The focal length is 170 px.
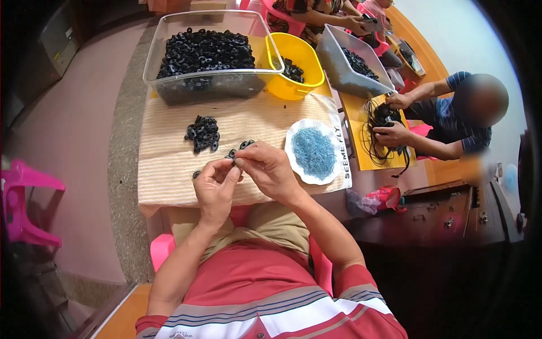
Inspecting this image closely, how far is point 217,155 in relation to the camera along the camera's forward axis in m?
0.394

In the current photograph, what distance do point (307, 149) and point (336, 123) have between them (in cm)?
19.1

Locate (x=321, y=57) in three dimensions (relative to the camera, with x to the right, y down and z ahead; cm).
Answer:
(22.3, -47.2, 57.2)

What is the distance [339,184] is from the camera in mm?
494

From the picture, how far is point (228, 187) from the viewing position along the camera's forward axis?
0.973 feet

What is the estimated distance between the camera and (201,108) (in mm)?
404

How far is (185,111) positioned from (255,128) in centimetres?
18.8

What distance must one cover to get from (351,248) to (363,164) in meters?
0.348

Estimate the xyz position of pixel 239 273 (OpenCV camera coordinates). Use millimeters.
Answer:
(-50, 183, 274)

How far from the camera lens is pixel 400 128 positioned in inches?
19.72

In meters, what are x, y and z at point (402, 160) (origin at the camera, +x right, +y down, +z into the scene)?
(0.684, -0.059, 0.681)

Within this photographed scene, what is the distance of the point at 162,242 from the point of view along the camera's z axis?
0.344 meters

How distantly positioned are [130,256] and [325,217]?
37.72 inches

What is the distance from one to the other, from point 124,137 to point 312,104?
0.993 metres

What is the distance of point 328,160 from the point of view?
454mm

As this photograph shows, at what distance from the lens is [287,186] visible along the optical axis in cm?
29.2

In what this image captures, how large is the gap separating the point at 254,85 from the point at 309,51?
0.237m

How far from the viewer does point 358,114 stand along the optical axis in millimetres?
670
